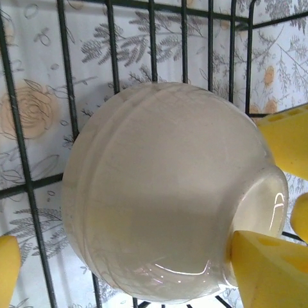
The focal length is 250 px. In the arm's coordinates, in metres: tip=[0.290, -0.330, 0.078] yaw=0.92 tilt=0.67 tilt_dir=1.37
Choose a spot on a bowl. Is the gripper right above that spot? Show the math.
Bowl: at (160, 192)
Where the gripper would land: (122, 246)
Offset right in the image ≈ 0.012 m
Offset up in the image ≈ 0.020 m
Image right, in the arm's axes = (cos(yaw), sin(yaw)) = (cos(0.92), sin(0.92)) = (0.606, 0.796)
Image up, in the arm's axes = (-sin(yaw), cos(yaw)) = (-0.796, 0.606)
Move = offset right × image right + offset up × image up = 0.012 × (0.606, 0.796) + 0.020 × (-0.796, 0.606) = (-0.009, 0.022) m
Target = tip + move = (0.290, -0.330) + (-0.009, 0.022) = (0.281, -0.308) m
Distance to move = √((-0.009)² + 0.022²) = 0.024 m
Lined up (within 0.02 m)? 0.024 ≥ 0.02, so no
